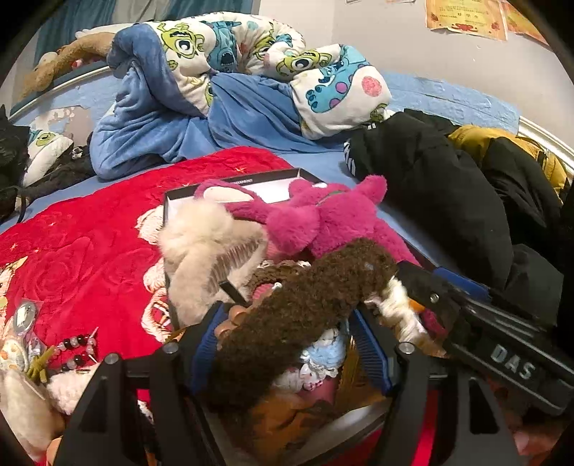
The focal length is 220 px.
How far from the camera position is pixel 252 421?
7.3cm

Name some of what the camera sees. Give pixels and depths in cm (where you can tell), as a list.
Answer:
- bunched cartoon-print duvet (251,72)
- brown curly plush (305,305): 9.0 cm
- cream fluffy toy (201,244): 12.9 cm

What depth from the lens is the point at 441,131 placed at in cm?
36.4

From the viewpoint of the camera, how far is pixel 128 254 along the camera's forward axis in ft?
0.704

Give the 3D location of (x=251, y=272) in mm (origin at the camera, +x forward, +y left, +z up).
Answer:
(165, 28, -20)

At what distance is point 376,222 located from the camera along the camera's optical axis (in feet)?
0.612

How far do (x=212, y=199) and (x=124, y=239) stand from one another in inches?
5.45

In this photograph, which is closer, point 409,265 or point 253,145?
point 409,265

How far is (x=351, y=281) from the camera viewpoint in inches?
3.80

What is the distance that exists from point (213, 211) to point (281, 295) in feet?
0.284

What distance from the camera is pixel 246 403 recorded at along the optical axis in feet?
0.256

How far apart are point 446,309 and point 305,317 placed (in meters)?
0.072

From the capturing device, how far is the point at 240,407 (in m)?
0.077

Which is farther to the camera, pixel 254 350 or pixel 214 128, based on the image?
pixel 214 128

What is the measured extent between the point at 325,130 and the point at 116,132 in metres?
0.658

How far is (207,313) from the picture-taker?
0.099m

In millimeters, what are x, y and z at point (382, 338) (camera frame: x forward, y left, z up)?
(77, -38, -37)

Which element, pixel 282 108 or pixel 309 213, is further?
pixel 282 108
